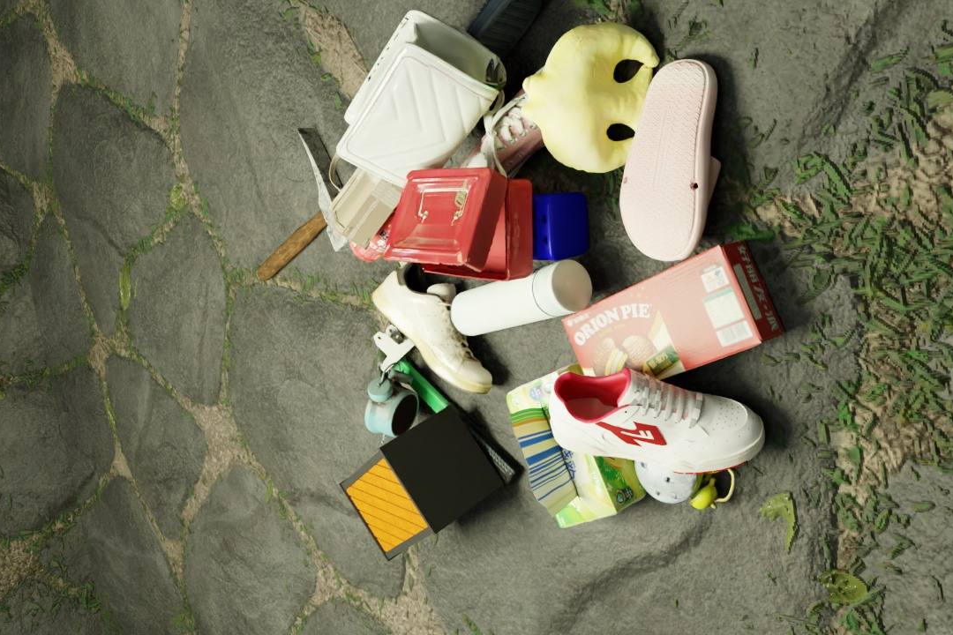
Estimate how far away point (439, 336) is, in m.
1.149
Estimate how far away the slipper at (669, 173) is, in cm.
89.6
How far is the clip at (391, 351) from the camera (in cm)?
127.5
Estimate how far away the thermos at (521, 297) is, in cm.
106.0
